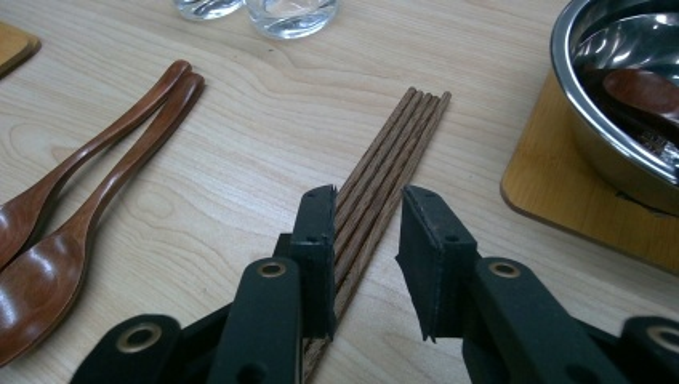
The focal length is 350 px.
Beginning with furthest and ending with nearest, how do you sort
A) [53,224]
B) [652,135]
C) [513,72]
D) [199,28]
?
[199,28], [513,72], [53,224], [652,135]

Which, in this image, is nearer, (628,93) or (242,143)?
(628,93)

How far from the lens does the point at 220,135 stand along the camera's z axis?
202mm

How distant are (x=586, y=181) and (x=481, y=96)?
70mm

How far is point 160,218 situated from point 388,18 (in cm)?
19.3

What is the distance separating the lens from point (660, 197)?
13.6 centimetres

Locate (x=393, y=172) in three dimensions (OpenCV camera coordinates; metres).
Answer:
(0.027, -0.010, 0.174)

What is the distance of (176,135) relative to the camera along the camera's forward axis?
20.6 cm

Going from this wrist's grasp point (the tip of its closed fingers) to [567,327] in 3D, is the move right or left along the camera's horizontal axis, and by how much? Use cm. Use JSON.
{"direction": "right", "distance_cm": 2.7}

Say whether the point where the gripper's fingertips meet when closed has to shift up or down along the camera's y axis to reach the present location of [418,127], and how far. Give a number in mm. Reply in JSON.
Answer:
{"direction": "up", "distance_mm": 41}

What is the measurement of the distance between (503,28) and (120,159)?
243 millimetres

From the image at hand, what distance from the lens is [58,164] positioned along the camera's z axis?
205 mm

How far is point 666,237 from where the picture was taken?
5.64 inches

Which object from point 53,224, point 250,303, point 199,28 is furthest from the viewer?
point 199,28

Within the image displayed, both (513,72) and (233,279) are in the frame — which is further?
(513,72)

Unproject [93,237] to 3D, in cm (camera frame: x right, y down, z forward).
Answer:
(-12.5, 2.3, 17.7)

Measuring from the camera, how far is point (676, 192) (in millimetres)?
127

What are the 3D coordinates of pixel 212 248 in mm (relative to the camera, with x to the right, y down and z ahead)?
(-61, 27, 167)

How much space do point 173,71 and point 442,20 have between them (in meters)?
0.18

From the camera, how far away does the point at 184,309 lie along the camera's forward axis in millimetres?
153

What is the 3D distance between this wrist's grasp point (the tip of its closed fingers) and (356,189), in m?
0.06

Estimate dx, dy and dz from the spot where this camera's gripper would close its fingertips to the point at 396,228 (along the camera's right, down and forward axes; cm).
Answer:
(1.8, 1.0, 5.0)

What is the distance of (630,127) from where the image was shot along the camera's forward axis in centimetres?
14.1

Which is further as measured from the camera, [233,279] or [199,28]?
[199,28]

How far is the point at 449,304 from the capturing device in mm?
76

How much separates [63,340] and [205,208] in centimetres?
8.2

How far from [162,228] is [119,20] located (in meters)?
0.20
